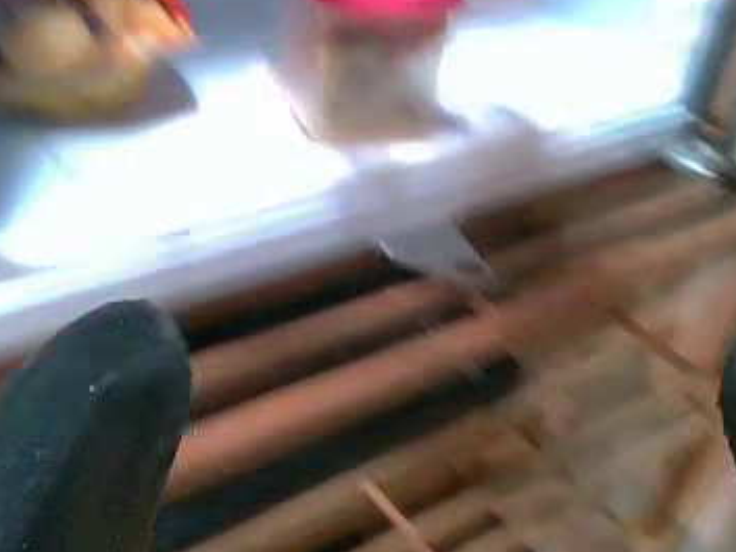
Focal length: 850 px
Prompt: Which is the far one, the point at (94, 246) or the container @ (359, 19)?
Options: the point at (94, 246) | the container @ (359, 19)
Response: the container @ (359, 19)

Prompt: What's the depth to the point at (378, 3)?
Options: 208 mm | 538 mm | 335 mm | 130 mm
Response: 335 mm

Prompt: Please determine how far apart the container @ (359, 19) and the point at (709, 228) are.
Options: 256 mm | 1108 mm | 533 mm
Response: 256 mm

Prompt: Compared with the point at (709, 228), is the point at (290, 421) farther from the camera?
Options: Yes | No
Response: No

Prompt: What's the distance from my viewpoint to the point at (680, 94)?
Options: 95 mm | 446 mm | 206 mm
Response: 446 mm

Prompt: Depth to the point at (213, 123), please.
Options: 175 mm | 671 mm | 343 mm | 1313 mm
Response: 343 mm

